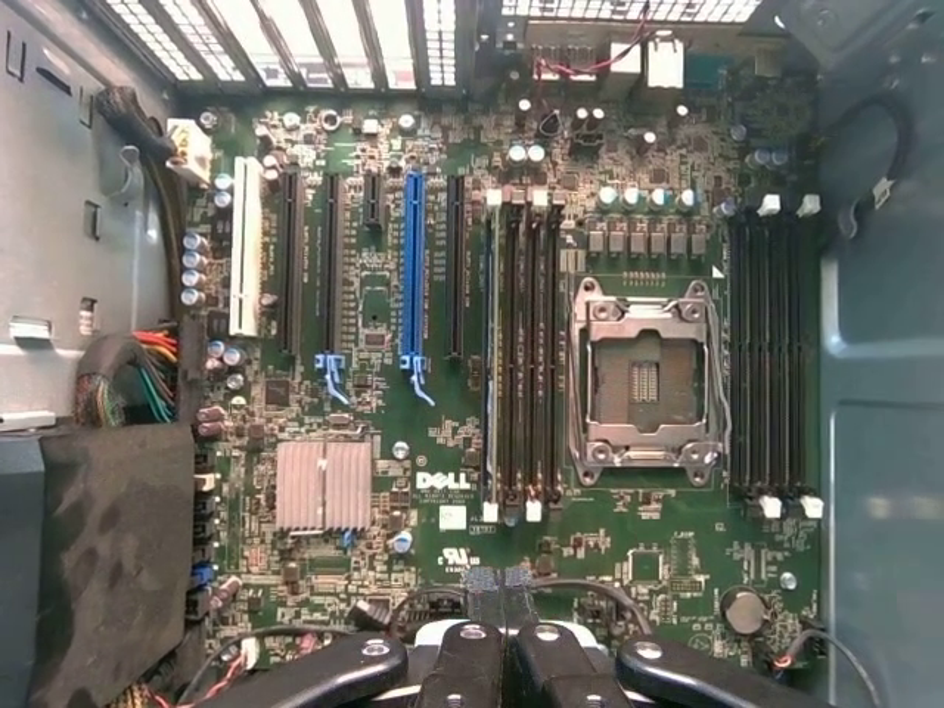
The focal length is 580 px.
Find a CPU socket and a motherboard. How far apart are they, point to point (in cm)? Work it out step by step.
CPU socket: pixel (643, 384), depth ≈ 29.0 cm
Motherboard: pixel (493, 320), depth ≈ 28.6 cm
Difference across the image ≈ 8.2 cm
Depth difference = 29.0 − 28.6 = 0.4 cm
Distance = √(difference across the image² + depth difference²) = √(8.2² + 0.4²) = 8.2 cm
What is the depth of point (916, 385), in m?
0.235
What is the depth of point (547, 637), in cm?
9.6
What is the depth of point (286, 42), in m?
0.250
